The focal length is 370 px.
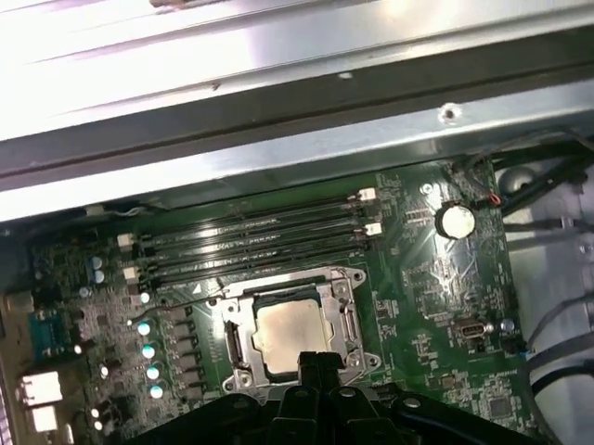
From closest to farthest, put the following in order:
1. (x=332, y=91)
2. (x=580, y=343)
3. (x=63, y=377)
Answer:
1. (x=332, y=91)
2. (x=580, y=343)
3. (x=63, y=377)

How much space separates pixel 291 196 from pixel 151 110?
0.506 ft

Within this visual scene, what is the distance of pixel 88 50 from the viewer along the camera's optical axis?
0.255 meters

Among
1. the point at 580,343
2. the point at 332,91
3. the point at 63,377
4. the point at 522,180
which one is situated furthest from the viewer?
the point at 522,180

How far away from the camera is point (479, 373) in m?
0.236

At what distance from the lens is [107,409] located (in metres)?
0.238

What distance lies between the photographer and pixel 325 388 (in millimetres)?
124

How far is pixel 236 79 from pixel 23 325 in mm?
213

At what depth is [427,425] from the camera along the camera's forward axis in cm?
10.2

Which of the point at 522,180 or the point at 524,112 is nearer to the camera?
the point at 524,112

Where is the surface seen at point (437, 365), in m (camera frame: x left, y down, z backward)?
(-0.092, 0.090, -0.237)

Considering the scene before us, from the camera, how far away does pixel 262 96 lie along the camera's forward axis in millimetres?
84

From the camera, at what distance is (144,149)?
0.281ft

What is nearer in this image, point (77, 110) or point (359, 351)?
point (359, 351)

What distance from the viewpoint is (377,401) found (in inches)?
4.40

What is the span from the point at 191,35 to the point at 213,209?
127 mm

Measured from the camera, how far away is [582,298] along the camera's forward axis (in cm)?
24.6

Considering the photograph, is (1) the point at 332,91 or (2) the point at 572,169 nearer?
(1) the point at 332,91

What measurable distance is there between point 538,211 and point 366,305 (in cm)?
13.6

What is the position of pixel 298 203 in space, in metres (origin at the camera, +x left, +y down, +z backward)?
(-0.002, -0.016, -0.234)

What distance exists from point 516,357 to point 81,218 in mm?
280

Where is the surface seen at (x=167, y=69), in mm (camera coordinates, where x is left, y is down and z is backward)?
(90, -112, -258)

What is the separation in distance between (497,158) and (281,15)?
0.179 meters
